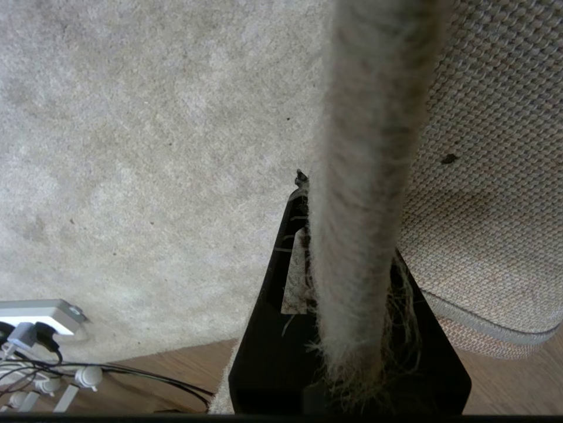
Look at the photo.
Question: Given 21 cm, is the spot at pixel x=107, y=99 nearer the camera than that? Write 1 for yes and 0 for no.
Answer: 0

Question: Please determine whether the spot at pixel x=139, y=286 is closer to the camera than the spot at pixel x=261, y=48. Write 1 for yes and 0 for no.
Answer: 0

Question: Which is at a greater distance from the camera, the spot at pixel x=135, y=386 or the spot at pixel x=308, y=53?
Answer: the spot at pixel x=135, y=386

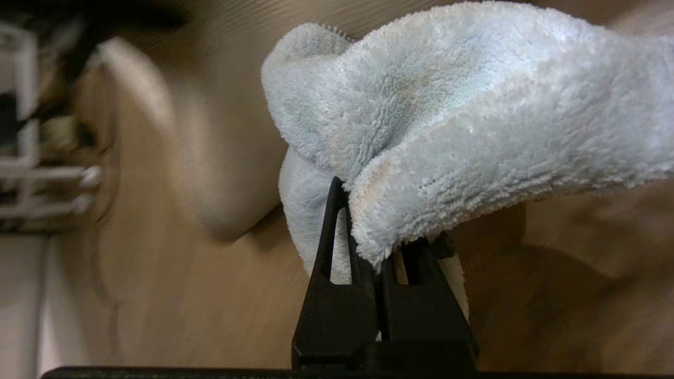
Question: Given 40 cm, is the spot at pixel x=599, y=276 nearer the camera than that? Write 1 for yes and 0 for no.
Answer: 1

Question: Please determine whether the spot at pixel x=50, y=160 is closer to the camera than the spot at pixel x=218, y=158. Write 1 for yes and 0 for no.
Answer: 0

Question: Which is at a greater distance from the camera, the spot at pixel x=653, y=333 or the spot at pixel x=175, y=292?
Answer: the spot at pixel x=175, y=292

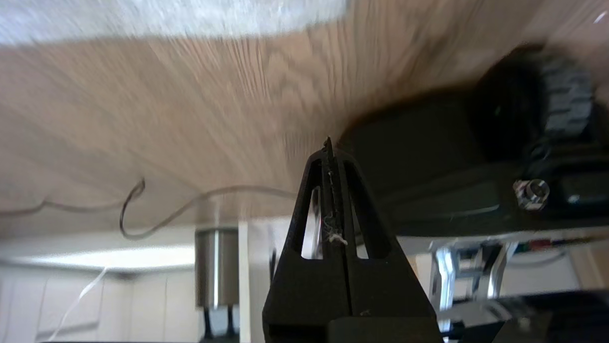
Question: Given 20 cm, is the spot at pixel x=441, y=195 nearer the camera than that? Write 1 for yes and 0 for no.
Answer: 0

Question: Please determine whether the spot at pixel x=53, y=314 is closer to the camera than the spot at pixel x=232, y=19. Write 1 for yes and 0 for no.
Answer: 0

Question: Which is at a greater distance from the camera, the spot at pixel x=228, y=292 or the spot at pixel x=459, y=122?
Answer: the spot at pixel x=228, y=292

